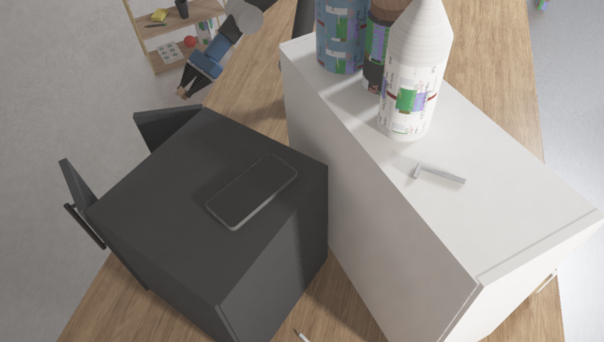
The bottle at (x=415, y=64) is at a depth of 450 mm.
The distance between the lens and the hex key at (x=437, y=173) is 507 mm.
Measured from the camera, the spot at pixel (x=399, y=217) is 530 mm away.
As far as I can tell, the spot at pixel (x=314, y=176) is 652 mm from the camera.
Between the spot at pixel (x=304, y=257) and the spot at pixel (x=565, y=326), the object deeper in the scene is the spot at pixel (x=565, y=326).
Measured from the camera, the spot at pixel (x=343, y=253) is 834 mm away.
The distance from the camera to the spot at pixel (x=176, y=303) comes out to 755 mm.
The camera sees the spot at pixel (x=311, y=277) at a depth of 858 mm.
